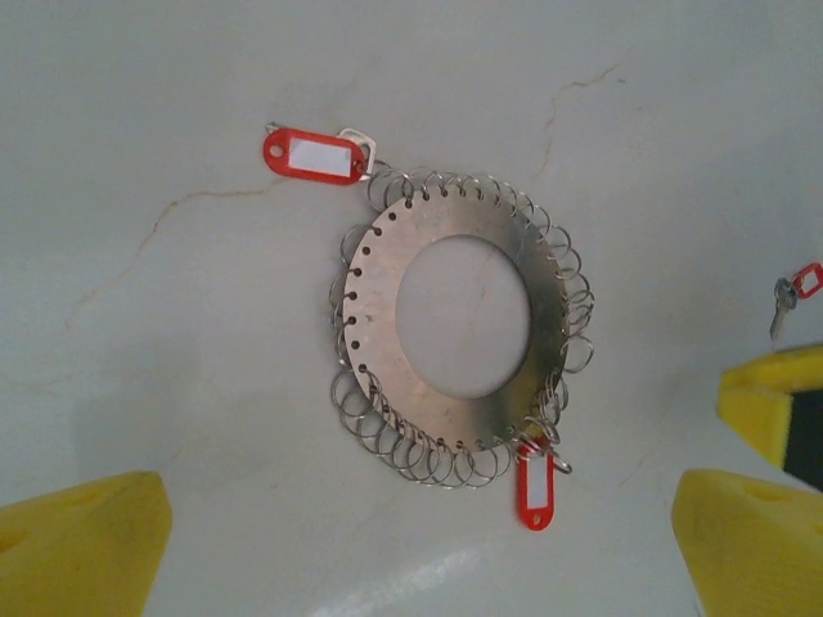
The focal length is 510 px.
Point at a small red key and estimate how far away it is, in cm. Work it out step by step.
Pixel: (296, 153)
Opposite edges: (262, 147), (365, 166)
Size in pixels = √((365 - 262)² + (166 - 147)²) = 105 px
Real size ≈ 4.9 cm
Depth = focal length · real size / size in pixels = 510 · 4.9 / 105 = 23.8 cm
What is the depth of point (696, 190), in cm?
36.9
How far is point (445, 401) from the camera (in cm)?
26.0
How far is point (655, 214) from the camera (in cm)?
34.7
